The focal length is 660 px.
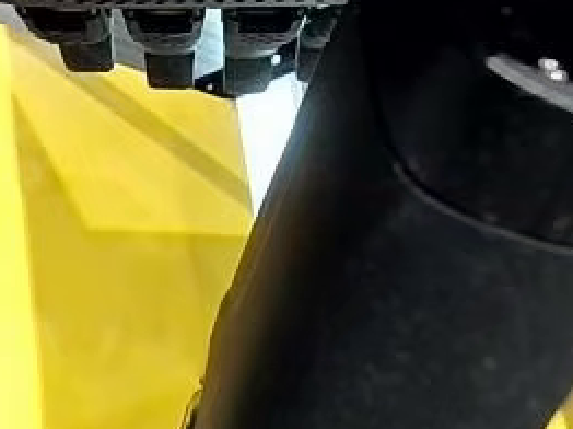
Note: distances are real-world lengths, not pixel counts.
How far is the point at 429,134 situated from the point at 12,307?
1.691 feet

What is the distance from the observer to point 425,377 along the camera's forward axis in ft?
0.243

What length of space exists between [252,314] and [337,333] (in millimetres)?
12

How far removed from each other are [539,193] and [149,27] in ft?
0.295

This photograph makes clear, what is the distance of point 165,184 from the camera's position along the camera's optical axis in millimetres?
696

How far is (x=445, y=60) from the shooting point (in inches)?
2.29

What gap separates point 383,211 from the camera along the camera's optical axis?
65 mm

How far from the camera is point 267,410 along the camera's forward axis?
0.081 m

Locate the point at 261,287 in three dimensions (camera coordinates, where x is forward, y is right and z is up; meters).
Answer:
(0.079, -0.003, -0.008)

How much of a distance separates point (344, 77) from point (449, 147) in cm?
1.3

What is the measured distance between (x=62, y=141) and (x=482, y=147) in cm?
57.6

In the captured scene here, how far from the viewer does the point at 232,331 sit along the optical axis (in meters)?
0.085

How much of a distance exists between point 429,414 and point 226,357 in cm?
2.5

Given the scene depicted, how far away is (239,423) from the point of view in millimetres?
85

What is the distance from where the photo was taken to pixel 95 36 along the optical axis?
13.5 centimetres

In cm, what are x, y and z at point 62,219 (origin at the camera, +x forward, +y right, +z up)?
(57.1, -20.0, -0.4)

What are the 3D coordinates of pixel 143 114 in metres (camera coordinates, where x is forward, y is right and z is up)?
(0.685, -0.155, 0.107)

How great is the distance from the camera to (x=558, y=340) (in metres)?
0.071
